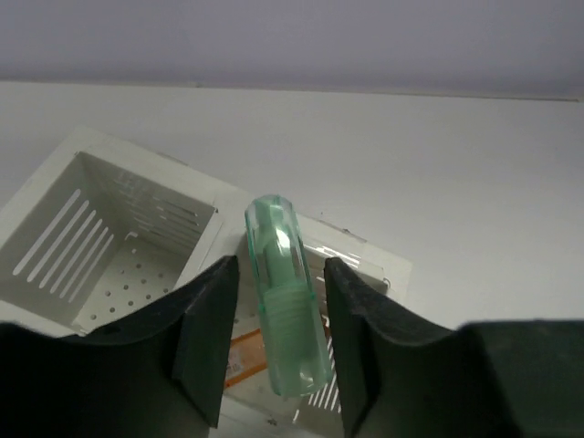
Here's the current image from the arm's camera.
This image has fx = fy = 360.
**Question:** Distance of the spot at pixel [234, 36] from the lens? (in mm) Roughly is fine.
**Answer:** 328 millimetres, roughly.

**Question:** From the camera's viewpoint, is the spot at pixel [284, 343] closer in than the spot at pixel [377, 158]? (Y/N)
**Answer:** Y

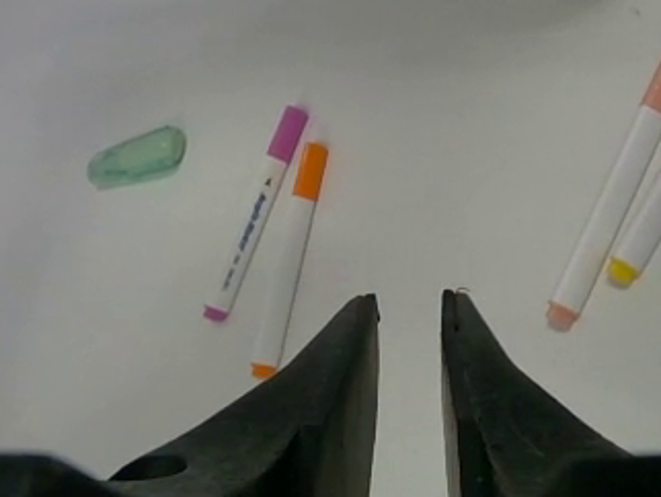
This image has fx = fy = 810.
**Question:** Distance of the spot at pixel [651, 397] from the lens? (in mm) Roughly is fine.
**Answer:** 280 millimetres, roughly.

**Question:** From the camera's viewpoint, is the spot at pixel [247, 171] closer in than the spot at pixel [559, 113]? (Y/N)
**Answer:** N

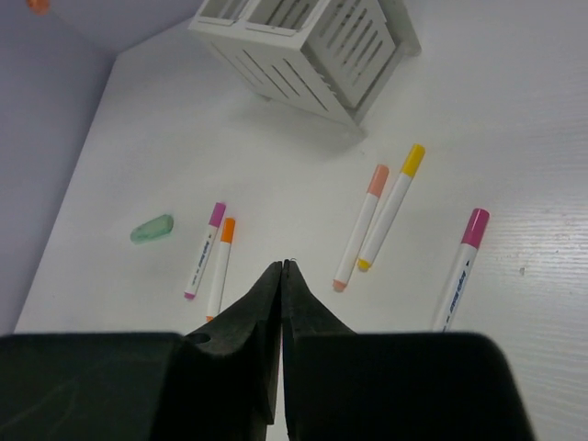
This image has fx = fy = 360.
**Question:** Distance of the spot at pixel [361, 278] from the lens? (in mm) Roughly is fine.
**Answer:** 319 millimetres, roughly.

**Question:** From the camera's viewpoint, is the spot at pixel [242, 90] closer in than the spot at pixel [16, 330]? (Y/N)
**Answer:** Y

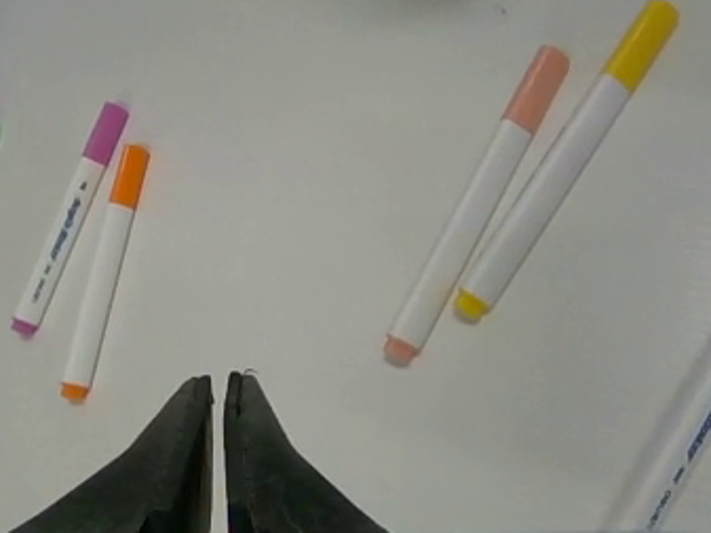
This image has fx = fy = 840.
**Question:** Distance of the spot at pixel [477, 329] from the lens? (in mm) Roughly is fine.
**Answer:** 291 millimetres, roughly.

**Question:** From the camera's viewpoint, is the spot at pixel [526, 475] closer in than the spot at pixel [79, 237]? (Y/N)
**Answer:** Y

